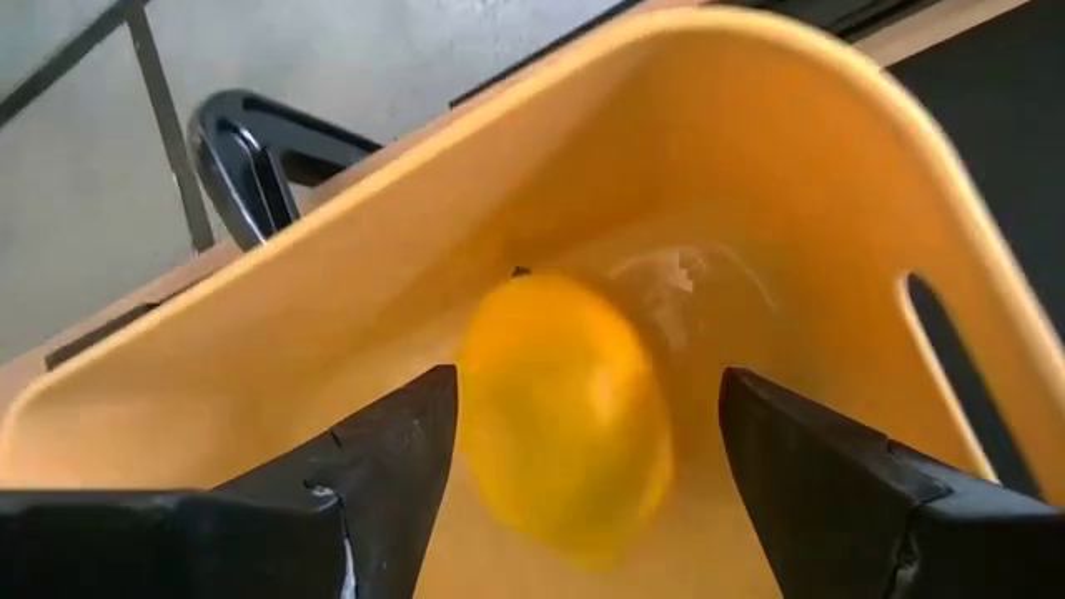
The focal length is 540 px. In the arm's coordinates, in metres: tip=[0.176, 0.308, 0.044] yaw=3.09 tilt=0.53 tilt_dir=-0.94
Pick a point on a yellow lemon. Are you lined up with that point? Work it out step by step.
Yellow lemon: pixel (564, 415)
Where the gripper would land: (594, 395)
Offset right in the picture ≈ -0.007 m
Offset up in the picture ≈ -0.004 m
Picture right, in the arm's axes = (cos(yaw), sin(yaw)) = (cos(3.09), sin(3.09)) = (-0.999, 0.052)
Picture up, in the arm's axes = (-sin(yaw), cos(yaw)) = (-0.052, -0.999)
Move = offset right × picture right + offset up × picture up = -0.007 × (-0.999, 0.052) + (-0.004) × (-0.052, -0.999) = (0.007, 0.004) m
Target = tip + move = (0.176, 0.308) + (0.007, 0.004) = (0.183, 0.312) m
Distance to move = √(0.007² + 0.004²) = 0.008 m
Lined up (within 0.02 m)? 0.008 < 0.02, so yes
